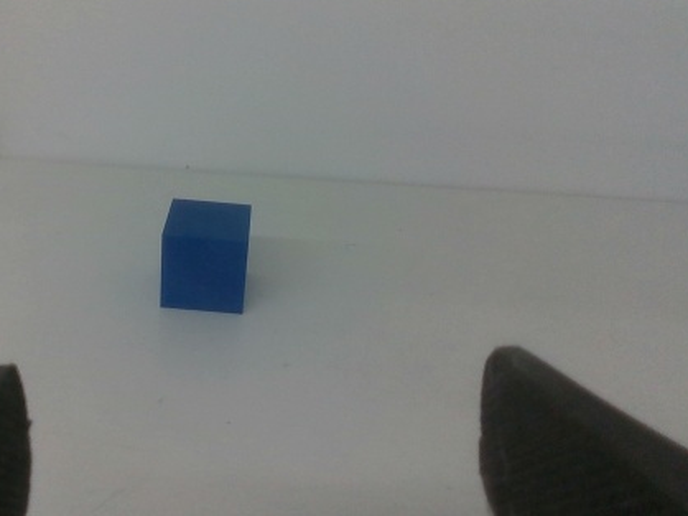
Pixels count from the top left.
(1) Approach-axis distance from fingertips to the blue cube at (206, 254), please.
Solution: 11.9 in.
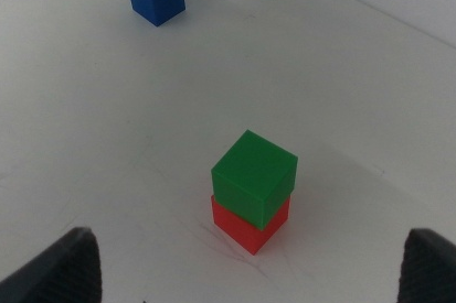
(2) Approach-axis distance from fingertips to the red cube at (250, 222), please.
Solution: 10.5 in.
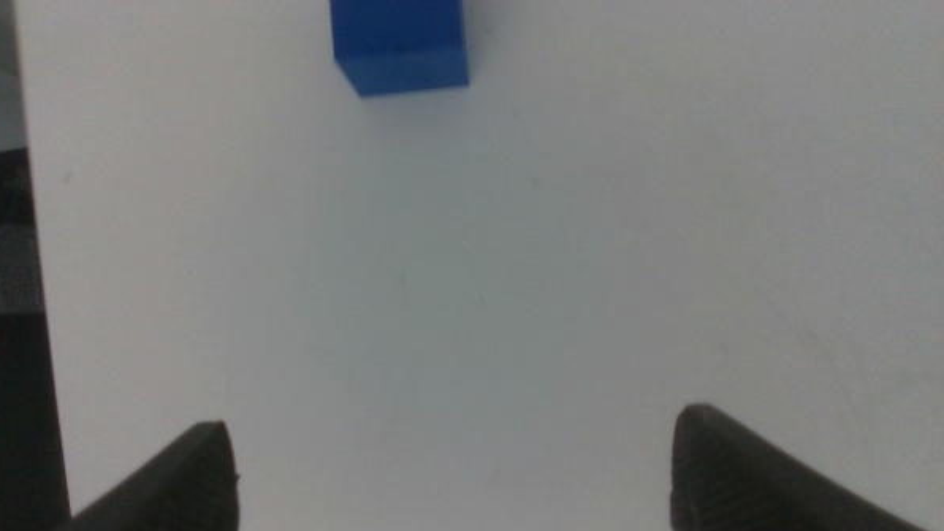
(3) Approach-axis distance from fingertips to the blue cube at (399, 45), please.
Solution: 7.5 in.
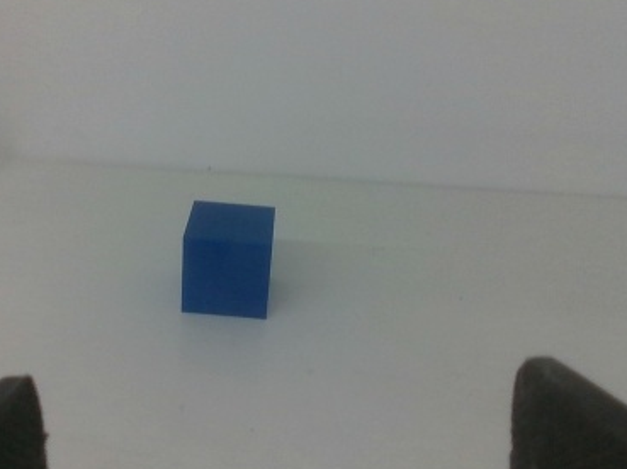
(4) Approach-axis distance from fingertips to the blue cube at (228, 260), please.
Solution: 12.0 in.
